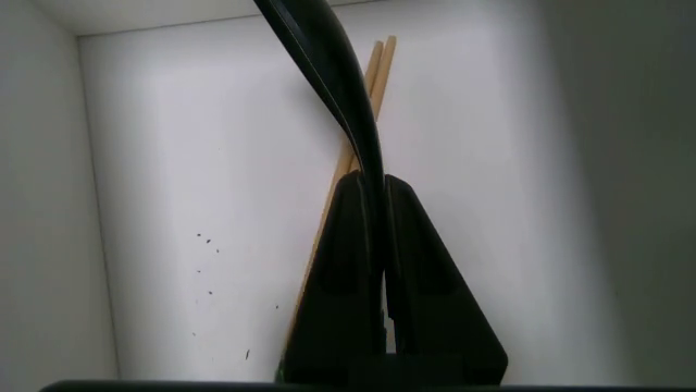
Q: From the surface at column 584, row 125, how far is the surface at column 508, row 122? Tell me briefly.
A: Roughly 44 mm in a straight line.
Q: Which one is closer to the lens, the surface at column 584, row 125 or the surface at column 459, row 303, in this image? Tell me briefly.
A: The surface at column 459, row 303.
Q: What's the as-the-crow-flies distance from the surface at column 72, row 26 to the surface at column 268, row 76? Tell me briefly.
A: About 93 mm apart.
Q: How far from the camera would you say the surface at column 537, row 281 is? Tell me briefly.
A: Close to 182 mm.
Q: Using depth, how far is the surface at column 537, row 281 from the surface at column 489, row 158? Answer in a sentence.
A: It comes to 68 mm.
